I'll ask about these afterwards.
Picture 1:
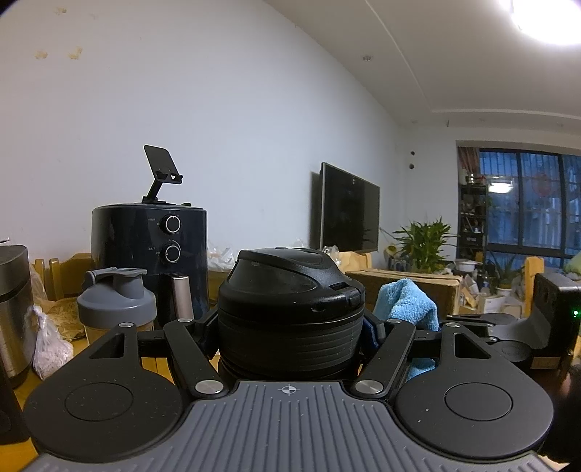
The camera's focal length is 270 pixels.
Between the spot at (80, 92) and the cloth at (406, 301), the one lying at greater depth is the spot at (80, 92).
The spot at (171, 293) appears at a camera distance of 17.7 inches.
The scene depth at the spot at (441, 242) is 71.7 inches.
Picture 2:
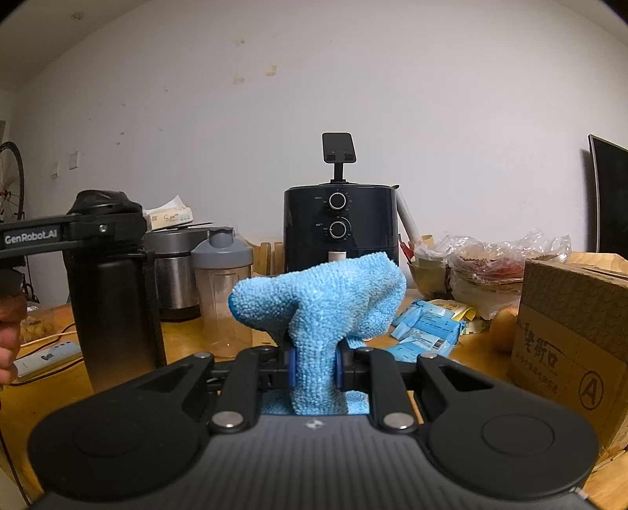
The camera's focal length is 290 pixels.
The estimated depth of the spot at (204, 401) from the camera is 2.9 inches.
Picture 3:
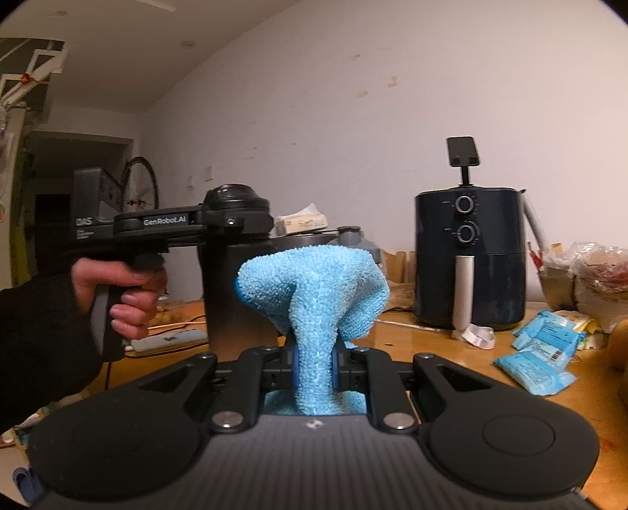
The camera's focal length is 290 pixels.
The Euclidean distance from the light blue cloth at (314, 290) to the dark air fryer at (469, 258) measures 17.5 inches.
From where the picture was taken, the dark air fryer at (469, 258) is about 18.0 inches away.
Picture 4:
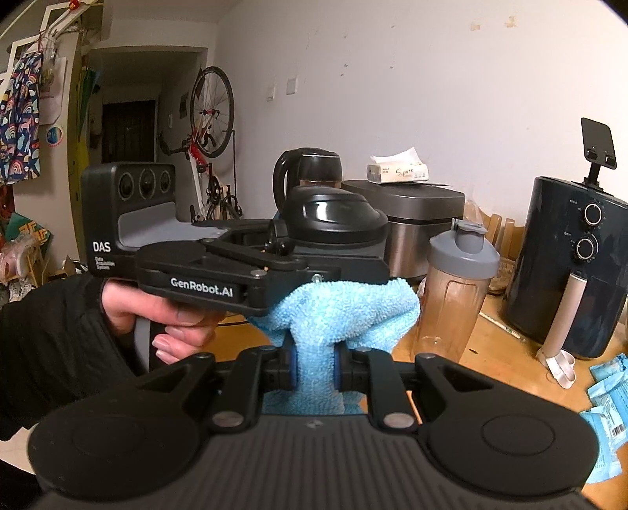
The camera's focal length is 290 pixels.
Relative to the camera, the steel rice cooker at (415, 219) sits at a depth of 20.3 inches.
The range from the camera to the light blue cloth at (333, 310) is 4.4 inches.
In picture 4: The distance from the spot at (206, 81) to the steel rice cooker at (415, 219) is 93.0 inches.
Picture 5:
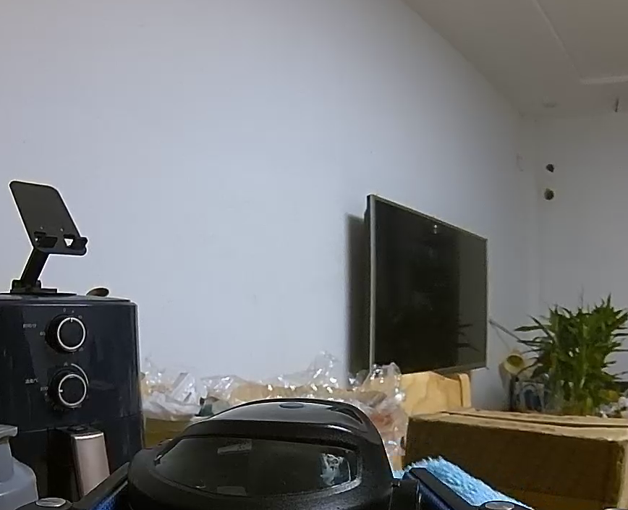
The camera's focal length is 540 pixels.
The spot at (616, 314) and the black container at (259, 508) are 84.5 inches apart.
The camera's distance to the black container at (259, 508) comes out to 3.6 inches.
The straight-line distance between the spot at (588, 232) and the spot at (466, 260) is 54.3 inches.
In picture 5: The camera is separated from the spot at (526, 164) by 124.9 inches.
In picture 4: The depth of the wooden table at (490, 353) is 15.4 inches.
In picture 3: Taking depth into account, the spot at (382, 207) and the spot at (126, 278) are 38.0 inches apart.
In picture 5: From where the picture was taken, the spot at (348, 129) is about 66.4 inches away.
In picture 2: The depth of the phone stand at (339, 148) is 23.2 inches.
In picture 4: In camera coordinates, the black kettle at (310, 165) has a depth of 28.6 inches.
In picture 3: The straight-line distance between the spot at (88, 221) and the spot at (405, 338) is 20.7 inches.
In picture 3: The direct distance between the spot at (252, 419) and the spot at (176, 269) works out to 82.6 inches.
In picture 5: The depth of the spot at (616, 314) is 73.5 inches.
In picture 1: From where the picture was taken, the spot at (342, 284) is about 4.1 inches away.
